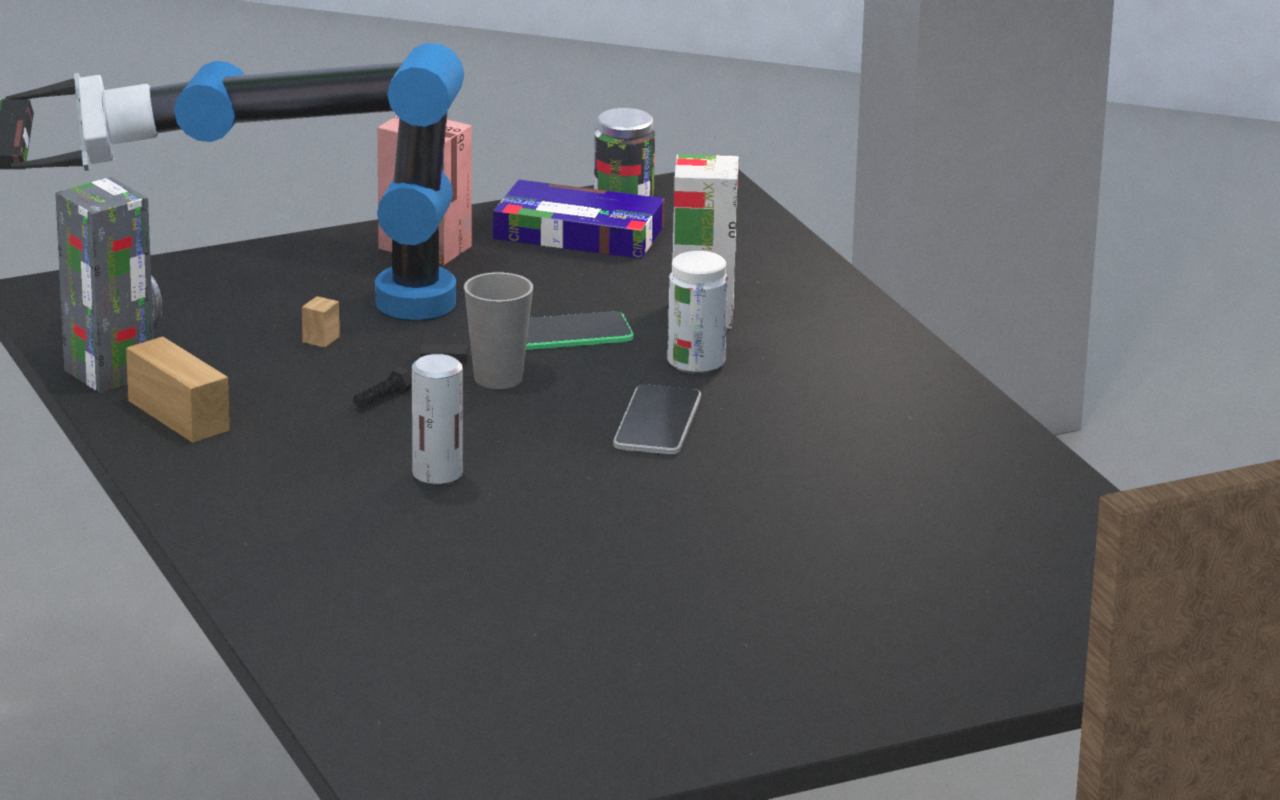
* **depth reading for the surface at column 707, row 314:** 4.42 meters
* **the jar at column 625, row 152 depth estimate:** 4.82 meters
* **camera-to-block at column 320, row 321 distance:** 4.49 meters
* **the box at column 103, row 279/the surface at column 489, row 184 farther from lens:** the surface at column 489, row 184
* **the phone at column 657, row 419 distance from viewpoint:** 4.34 meters
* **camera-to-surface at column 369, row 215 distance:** 6.90 meters
